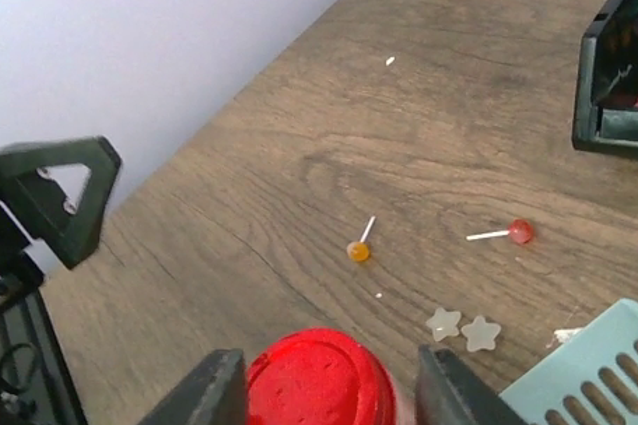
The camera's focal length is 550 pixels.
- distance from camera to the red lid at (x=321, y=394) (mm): 191
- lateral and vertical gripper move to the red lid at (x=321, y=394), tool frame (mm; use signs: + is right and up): [-2, -76]
